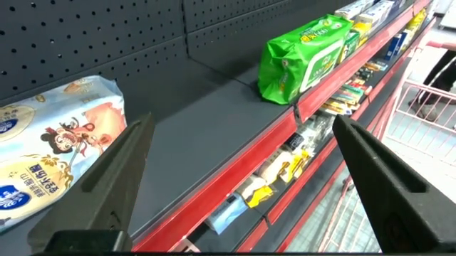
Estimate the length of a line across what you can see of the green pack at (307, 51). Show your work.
Physical size ≈ 21.7 cm
Edge pixels: (259, 85), (350, 22)
Size in pixels = sqrt((350 - 259)^2 + (85 - 22)^2) = 111 px
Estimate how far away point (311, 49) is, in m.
0.38
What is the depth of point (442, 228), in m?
0.07
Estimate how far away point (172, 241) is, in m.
0.28
